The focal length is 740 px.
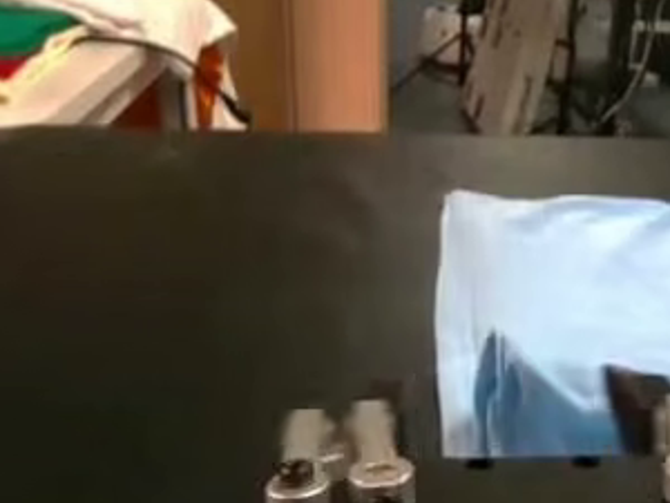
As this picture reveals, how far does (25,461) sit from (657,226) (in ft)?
1.04

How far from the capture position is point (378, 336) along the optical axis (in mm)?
321

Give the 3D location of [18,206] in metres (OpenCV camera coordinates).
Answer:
(-0.170, -0.026, 0.446)

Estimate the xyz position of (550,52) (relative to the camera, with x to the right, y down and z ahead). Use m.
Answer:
(0.710, -0.659, 2.318)

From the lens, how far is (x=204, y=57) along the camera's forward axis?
1.09 metres

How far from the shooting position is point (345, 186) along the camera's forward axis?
0.46 m

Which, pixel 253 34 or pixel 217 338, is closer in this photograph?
pixel 217 338

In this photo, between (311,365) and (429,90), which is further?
(429,90)

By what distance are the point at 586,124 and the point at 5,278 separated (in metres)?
2.18

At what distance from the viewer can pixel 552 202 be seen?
414mm

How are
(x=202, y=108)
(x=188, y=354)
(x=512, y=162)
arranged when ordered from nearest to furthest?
(x=188, y=354) → (x=512, y=162) → (x=202, y=108)

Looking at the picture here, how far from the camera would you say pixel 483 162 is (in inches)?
19.15

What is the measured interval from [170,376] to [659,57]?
393.0 cm

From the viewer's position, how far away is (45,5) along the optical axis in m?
0.76

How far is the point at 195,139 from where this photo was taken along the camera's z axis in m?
0.53

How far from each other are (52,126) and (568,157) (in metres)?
0.36

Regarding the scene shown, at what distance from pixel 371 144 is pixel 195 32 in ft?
1.76

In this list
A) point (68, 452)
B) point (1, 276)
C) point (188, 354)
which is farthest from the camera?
point (1, 276)

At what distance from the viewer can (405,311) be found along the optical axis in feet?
1.10

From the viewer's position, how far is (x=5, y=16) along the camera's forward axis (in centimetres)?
72.2

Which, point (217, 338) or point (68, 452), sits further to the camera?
point (217, 338)

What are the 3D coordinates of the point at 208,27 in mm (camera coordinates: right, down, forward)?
(-167, -306, 1040)

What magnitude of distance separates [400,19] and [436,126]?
185.9 centimetres
